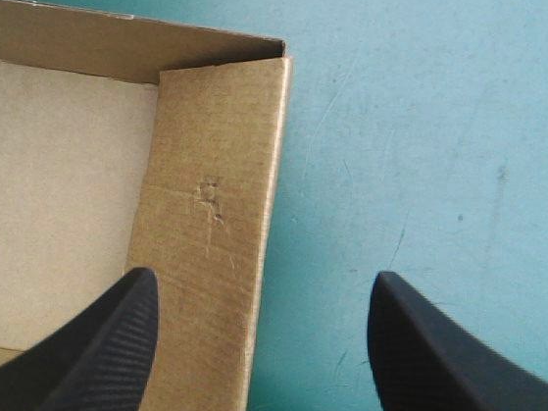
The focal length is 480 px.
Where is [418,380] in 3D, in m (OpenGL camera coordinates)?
(0.026, -0.032, -0.093)

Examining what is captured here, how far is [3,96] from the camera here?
30.1 centimetres

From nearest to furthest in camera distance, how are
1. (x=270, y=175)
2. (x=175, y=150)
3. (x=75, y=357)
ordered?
(x=75, y=357), (x=270, y=175), (x=175, y=150)

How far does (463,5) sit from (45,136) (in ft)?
0.91

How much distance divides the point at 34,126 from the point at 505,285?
309 millimetres

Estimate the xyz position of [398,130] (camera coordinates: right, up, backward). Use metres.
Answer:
(0.079, 0.047, -0.309)

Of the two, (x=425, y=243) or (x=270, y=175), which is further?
(x=425, y=243)

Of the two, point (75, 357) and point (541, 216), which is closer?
point (75, 357)

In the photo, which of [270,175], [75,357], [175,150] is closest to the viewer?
[75,357]

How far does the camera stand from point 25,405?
0.212ft

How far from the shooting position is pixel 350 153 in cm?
30.8

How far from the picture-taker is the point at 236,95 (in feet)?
0.72

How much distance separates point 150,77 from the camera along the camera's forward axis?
0.29 metres

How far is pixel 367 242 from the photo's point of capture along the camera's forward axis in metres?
0.31

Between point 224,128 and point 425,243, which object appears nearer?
point 224,128

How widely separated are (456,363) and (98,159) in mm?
267

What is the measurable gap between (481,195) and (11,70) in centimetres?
30.7

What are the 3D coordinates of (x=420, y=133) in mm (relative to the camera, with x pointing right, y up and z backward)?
(92, 45, -309)

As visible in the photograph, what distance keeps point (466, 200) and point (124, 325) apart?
261 mm

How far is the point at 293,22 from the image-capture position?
309 millimetres

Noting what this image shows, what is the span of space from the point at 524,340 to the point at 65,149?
307 millimetres

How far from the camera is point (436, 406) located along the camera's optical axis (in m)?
0.08

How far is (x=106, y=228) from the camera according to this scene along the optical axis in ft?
0.99
